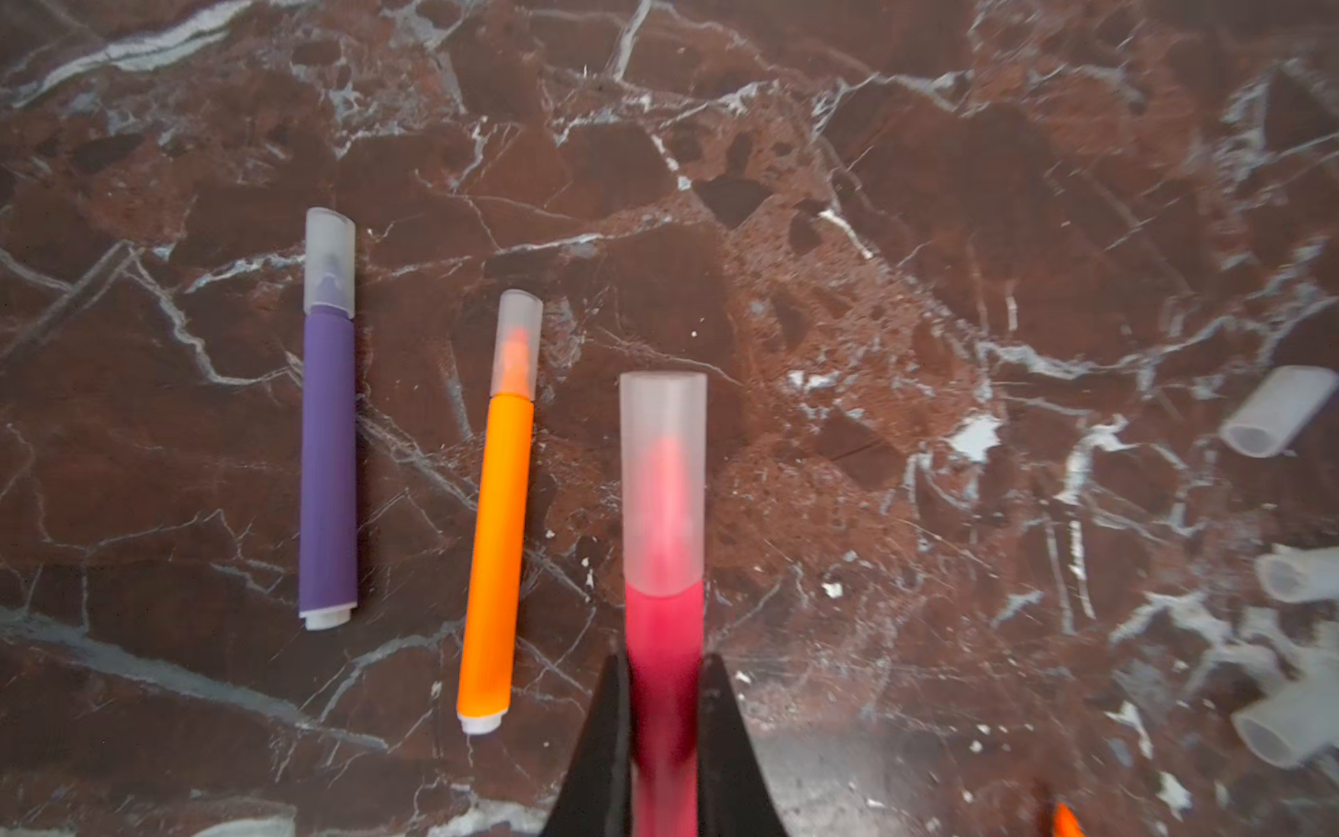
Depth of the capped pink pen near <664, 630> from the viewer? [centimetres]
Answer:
Roughly 8.4 cm
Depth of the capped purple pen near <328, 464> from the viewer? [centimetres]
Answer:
Roughly 15.5 cm
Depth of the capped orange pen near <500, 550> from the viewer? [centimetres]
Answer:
Roughly 15.2 cm
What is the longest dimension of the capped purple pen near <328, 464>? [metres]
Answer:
Roughly 0.137 m
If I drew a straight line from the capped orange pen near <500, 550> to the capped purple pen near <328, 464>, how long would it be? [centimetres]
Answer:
Roughly 6.4 cm
